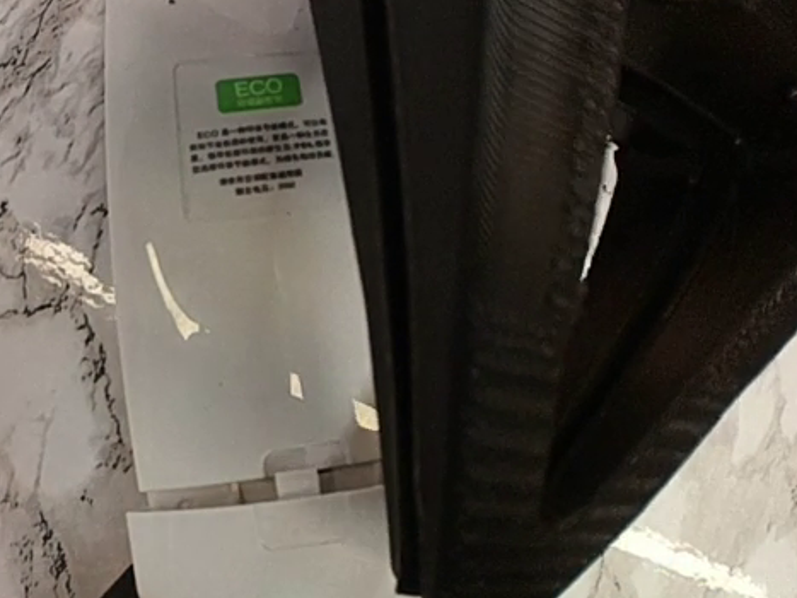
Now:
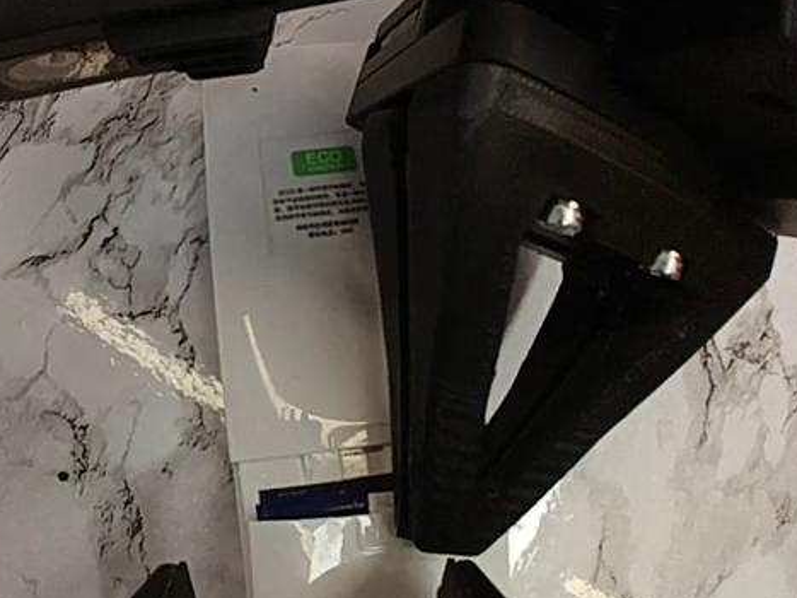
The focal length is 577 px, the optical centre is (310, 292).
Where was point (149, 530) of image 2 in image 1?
[74, 568]
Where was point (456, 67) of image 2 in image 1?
moved
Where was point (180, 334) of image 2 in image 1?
[85, 330]
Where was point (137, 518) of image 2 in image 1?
[59, 555]
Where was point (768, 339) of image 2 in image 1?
hidden
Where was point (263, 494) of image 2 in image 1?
moved
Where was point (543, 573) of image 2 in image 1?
hidden
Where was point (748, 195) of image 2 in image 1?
moved
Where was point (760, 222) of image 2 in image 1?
moved
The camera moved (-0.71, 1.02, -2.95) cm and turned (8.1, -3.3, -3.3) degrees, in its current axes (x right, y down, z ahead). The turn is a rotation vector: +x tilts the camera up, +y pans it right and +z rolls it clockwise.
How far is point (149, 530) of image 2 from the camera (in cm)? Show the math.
Same point in image 1: (74, 568)
Lens distortion: too large to triangulate
Depth ≈ 12.2 cm
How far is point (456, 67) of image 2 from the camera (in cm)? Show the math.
Same point in image 1: it moved, so can't triangulate
Depth ≈ 6.6 cm
